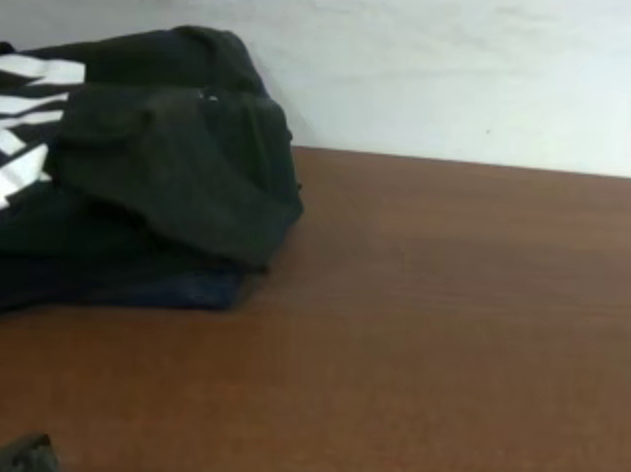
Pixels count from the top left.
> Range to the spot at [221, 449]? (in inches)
Approx. 12.3 in
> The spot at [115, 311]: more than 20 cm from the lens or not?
Yes
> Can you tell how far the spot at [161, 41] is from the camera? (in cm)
Approx. 50.9 cm
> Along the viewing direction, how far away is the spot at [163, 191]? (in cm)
Approx. 36.0 cm
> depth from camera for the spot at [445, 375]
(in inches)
Approx. 14.3 in
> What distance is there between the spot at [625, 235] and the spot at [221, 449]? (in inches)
Approx. 15.0 in
